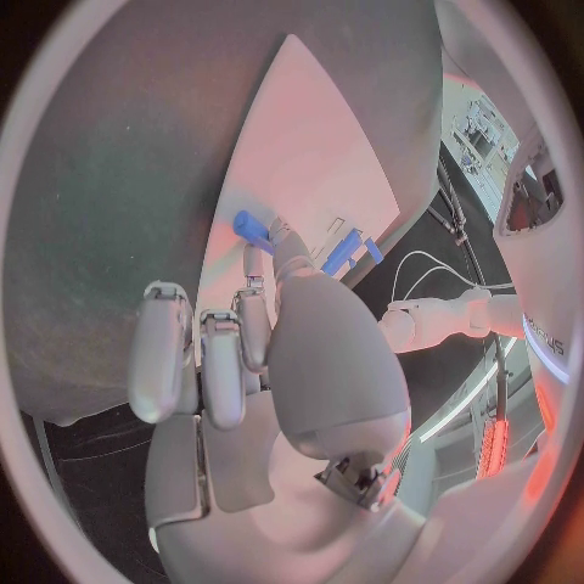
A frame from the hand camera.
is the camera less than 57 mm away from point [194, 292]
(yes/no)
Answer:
No.
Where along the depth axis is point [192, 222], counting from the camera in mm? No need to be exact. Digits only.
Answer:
90
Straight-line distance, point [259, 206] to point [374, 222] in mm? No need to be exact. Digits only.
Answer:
232
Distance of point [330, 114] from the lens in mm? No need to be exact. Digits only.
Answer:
78
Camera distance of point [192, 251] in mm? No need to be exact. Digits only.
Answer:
107
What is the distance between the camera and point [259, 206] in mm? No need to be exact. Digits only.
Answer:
108
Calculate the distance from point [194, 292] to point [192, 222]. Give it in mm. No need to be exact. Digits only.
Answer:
66
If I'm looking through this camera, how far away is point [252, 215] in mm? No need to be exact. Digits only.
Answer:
109
